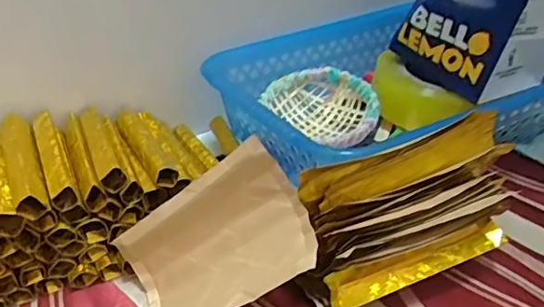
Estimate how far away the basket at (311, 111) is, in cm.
57.0
